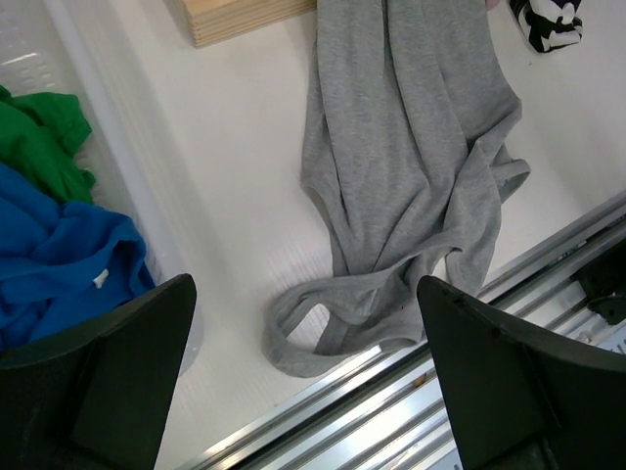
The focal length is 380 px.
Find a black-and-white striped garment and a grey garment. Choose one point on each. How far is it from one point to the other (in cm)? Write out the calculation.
Black-and-white striped garment: pixel (551, 23), depth ≈ 42.4 cm
Grey garment: pixel (407, 164), depth ≈ 40.3 cm
Offset across the image ≈ 23.3 cm
Depth offset = 42.4 − 40.3 = 2.1 cm
Distance = √(offset across the image² + depth offset²) = √(23.3² + 2.1²) = 23.4 cm
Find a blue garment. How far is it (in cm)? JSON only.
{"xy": [57, 247], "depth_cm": 26.4}
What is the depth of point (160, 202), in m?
0.354
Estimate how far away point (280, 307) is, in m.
0.352
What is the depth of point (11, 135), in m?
0.274
